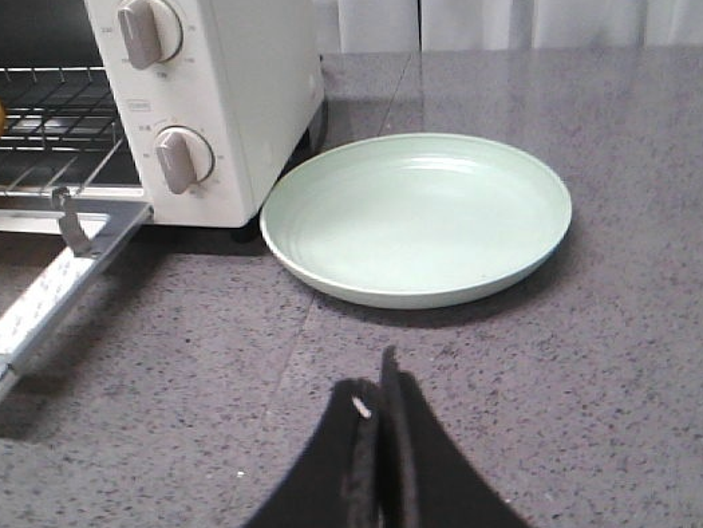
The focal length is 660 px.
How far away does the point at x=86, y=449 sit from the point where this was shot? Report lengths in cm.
31.5 centimetres
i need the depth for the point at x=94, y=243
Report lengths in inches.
15.3 inches
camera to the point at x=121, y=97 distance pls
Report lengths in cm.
37.4 centimetres
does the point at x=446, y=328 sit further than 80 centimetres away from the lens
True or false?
False
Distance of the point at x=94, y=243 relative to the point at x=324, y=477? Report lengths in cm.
34.3 centimetres
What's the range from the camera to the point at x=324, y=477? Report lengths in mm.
82 millimetres
